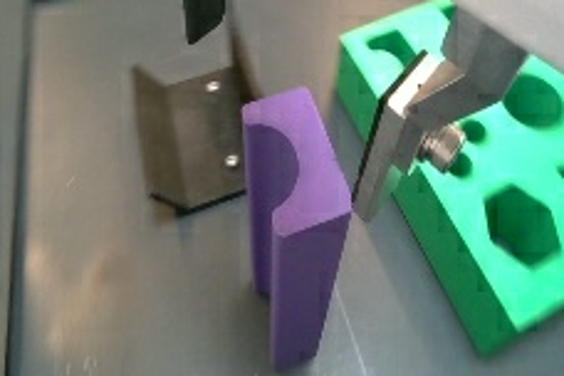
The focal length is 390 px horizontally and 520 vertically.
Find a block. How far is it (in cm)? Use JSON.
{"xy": [300, 204], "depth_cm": 16.7}
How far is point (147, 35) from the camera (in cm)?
45.1
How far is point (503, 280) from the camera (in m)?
0.255
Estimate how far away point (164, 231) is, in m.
0.335
